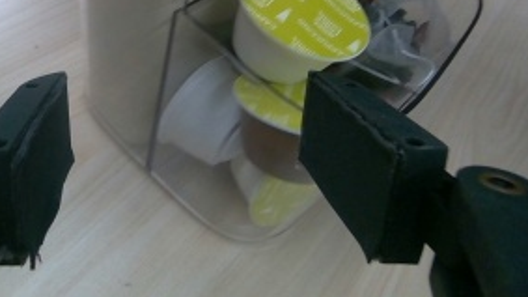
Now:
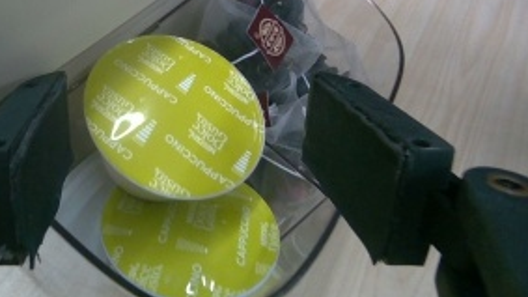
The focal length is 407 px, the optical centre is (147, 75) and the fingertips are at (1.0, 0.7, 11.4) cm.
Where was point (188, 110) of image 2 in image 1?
[312, 7]
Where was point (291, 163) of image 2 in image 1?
[385, 72]
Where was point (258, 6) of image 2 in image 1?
out of view
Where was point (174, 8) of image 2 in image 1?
out of view
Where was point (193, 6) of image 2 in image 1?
out of view
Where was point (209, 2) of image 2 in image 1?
out of view
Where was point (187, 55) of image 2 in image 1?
out of view
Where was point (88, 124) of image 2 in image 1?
[243, 4]
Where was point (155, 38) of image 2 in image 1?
out of view
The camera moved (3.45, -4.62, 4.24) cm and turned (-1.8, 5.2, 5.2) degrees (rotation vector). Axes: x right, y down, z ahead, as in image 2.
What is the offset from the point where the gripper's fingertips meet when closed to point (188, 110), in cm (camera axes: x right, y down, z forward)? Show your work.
Match in image 1: (312, 7)
Lens distortion: small
Without the rotation = (312, 7) rotated by (1.8, -5.2, -5.2) degrees = (264, -17)
Disparity in y = -17 - 110 = -127 px
Pixels from centre = -17 - 75 = -92 px
Depth = (focal length * move down - pixels from centre * move ahead) / disparity = (407 * (-4.62) - (-92) * 4.24) / (-127) = (-1880.34 - (-390.08)) / (-127) = -1490.26 / (-127) = 11.7 cm
Right of the camera = (x - centre x) * depth / focal length = (188 - 147) * 11.7 / 407 = 1.2 cm
Down from the camera = (y - centre y) * depth / focal length = (110 - 75) * 11.7 / 407 = 1.0 cm
Offset = (right, down, depth) - fingertips = (1.2, 1.0, 11.7) - (1.0, 0.7, 11.4) = (0.2, 0.3, 0.3) cm
If I closed now, would that point be between the fingertips? yes
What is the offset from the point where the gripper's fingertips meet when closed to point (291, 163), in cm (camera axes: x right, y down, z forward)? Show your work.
Match in image 1: (385, 72)
Lens distortion: small
Without the rotation = (385, 72) rotated by (1.8, -5.2, -5.2) degrees = (336, 41)
Disparity in y = 41 - 163 = -122 px
Pixels from centre = 41 - 75 = -34 px
Depth = (focal length * move down - pixels from centre * move ahead) / disparity = (407 * (-4.62) - (-34) * 4.24) / (-122) = (-1880.34 - (-144.16)) / (-122) = -1736.18 / (-122) = 14.2 cm
Right of the camera = (x - centre x) * depth / focal length = (291 - 147) * 14.2 / 407 = 5.0 cm
Down from the camera = (y - centre y) * depth / focal length = (163 - 75) * 14.2 / 407 = 3.1 cm
Offset = (right, down, depth) - fingertips = (5.0, 3.1, 14.2) - (1.0, 0.7, 11.4) = (4.0, 2.4, 2.8) cm
If I closed now, would that point be between the fingertips? no
